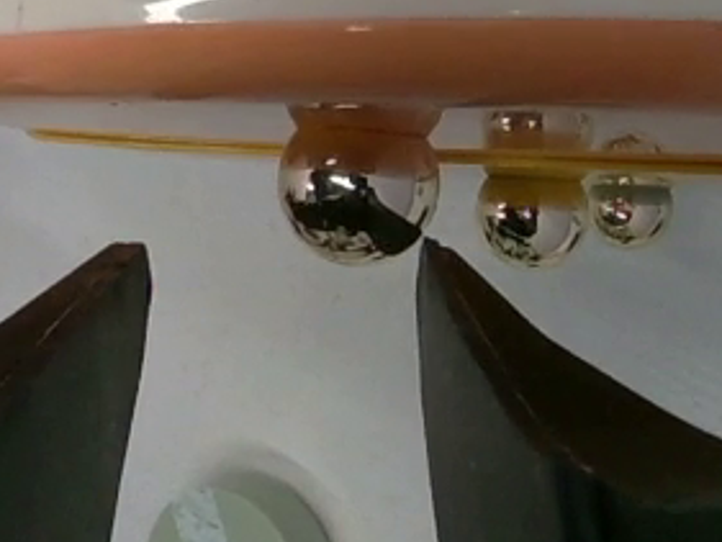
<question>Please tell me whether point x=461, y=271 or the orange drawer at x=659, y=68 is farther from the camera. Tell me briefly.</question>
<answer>Point x=461, y=271 sits farther back.</answer>
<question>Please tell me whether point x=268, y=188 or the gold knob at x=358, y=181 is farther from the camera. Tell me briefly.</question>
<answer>Point x=268, y=188 sits farther back.</answer>
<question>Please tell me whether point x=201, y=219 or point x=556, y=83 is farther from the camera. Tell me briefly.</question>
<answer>Point x=201, y=219 sits farther back.</answer>
